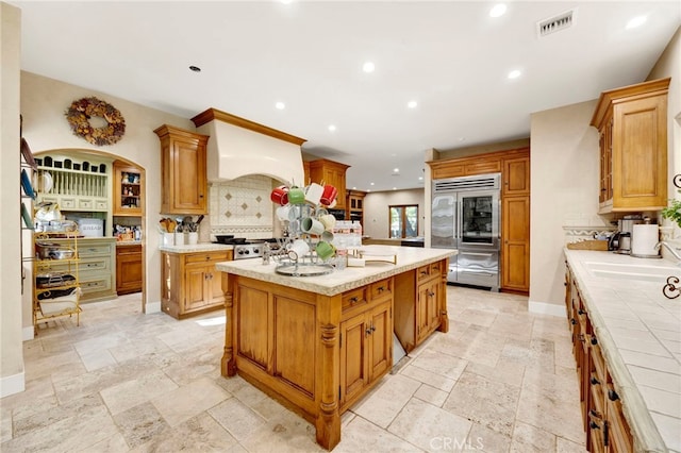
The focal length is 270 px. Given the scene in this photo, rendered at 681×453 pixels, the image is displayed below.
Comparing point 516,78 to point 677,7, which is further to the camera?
point 516,78

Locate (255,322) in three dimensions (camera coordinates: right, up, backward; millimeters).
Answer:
(-607, -691, -1968)

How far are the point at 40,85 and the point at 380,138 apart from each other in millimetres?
4364

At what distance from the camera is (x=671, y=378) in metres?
0.62

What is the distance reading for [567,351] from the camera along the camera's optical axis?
2561 millimetres

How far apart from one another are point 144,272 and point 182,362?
1906mm

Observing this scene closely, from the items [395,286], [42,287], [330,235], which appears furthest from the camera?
[42,287]

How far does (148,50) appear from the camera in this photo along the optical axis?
2.42 metres

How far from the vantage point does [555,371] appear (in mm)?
2211

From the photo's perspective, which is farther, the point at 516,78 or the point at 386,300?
the point at 516,78

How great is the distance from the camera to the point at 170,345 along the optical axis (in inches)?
107

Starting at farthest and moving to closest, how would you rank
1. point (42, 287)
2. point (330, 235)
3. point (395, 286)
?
point (42, 287), point (395, 286), point (330, 235)

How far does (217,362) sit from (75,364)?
46.9 inches

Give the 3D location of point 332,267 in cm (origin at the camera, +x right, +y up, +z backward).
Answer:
(-5, -28, -184)

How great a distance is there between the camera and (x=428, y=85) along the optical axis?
300 cm

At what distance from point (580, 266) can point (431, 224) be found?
11.0ft

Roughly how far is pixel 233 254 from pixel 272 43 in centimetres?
264

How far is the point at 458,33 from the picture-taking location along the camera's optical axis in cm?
217

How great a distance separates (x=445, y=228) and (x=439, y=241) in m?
0.29

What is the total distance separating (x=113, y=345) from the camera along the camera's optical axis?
270 cm

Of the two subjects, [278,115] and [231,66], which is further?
[278,115]

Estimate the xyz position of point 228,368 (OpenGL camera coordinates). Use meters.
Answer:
(-0.86, -1.09, -2.11)

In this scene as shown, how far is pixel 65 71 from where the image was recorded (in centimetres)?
278
